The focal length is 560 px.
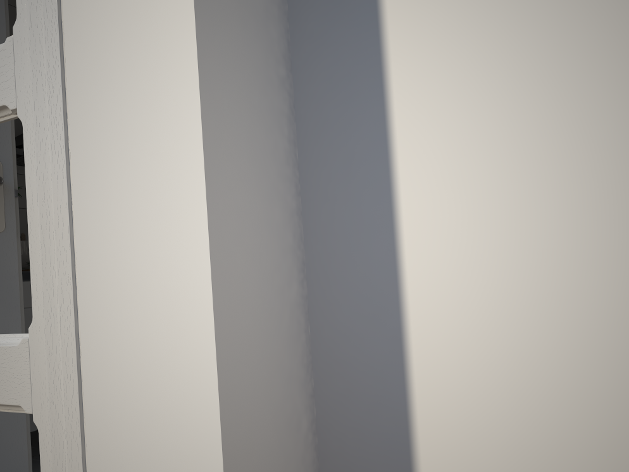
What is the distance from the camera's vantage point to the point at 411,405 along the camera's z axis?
69cm

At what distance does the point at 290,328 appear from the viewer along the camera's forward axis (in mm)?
717

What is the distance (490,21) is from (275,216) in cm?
34

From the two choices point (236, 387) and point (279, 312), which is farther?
point (279, 312)

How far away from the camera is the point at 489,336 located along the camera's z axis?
653 millimetres

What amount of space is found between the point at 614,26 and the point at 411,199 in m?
0.28

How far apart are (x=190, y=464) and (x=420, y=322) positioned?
0.31 m

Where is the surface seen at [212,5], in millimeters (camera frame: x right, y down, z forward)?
(-113, -256, 635)

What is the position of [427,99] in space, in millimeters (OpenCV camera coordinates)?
(139, -168, 698)

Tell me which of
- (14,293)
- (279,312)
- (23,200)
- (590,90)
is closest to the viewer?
(590,90)

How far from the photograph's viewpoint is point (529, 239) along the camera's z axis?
0.64 m

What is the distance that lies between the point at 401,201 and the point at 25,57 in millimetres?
574

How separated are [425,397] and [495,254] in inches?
7.7

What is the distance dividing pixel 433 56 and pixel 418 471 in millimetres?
513

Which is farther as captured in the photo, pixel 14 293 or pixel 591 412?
pixel 14 293

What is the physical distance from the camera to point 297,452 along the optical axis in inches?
27.5

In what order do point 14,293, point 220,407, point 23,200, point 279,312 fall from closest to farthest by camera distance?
point 220,407 → point 279,312 → point 14,293 → point 23,200

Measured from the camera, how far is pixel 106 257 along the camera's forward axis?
65 centimetres

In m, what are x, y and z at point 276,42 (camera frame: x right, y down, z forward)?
(-0.05, -0.26, 0.76)

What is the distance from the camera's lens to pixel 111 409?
64 centimetres

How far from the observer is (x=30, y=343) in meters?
0.79

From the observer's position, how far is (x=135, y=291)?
631 mm

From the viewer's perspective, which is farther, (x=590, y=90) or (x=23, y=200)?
(x=23, y=200)
